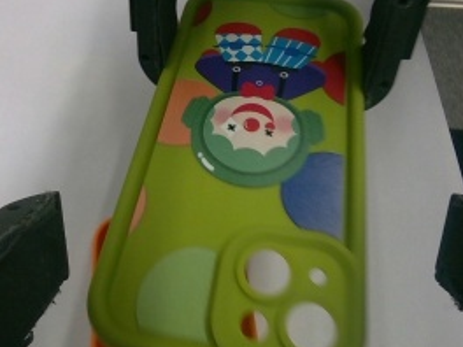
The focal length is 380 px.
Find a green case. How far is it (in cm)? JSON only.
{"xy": [227, 297], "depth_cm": 8.7}
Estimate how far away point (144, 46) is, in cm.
13.0
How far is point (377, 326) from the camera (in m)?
0.18
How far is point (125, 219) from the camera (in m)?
0.10
